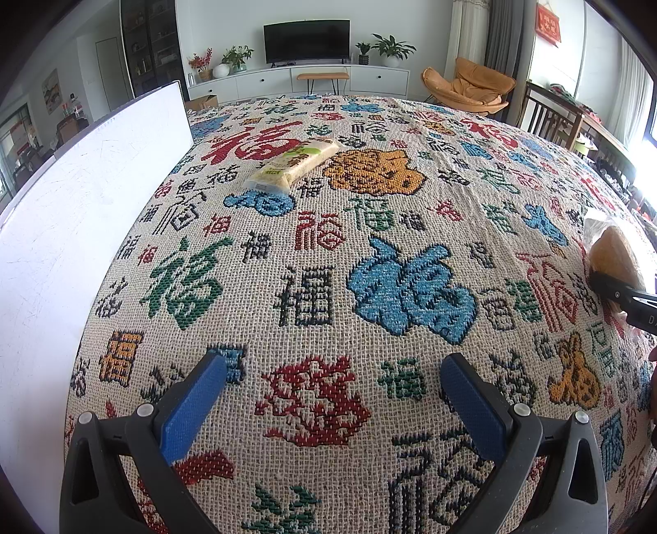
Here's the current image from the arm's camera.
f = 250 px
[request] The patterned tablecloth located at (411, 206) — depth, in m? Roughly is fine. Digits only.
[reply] 0.18
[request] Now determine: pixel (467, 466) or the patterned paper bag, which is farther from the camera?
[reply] No patterned paper bag in view.
